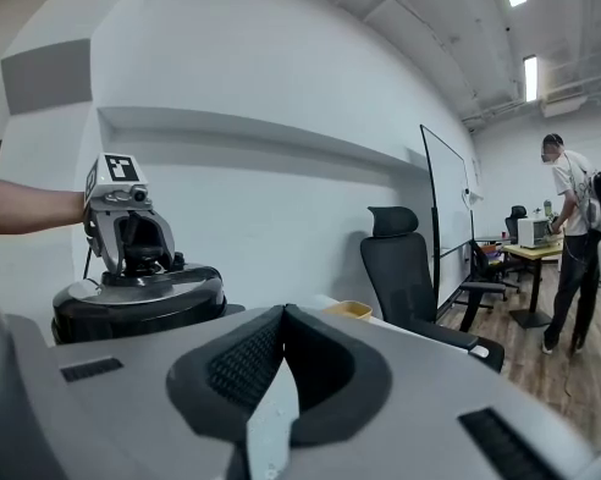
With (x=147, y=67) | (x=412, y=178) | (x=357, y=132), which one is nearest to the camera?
(x=147, y=67)

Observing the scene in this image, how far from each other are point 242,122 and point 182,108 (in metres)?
0.224

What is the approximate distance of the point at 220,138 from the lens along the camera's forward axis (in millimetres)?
651

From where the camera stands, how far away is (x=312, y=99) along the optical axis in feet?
2.329

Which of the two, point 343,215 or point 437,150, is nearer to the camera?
point 343,215

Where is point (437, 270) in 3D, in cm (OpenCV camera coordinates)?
(86.6, 21.2, 103.9)

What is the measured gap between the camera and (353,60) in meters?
0.890

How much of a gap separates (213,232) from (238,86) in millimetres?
584

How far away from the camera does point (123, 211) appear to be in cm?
19.9

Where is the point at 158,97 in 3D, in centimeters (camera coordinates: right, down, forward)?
(-46.4, -45.5, 39.3)

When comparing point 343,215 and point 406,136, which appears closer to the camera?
point 343,215

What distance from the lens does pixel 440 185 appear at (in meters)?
1.093

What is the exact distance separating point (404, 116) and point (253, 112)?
4.284 ft

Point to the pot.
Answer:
(142, 307)

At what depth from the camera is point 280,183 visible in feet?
2.648

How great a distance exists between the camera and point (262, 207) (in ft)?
2.522

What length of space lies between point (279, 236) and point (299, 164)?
371mm

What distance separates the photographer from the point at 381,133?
987 millimetres
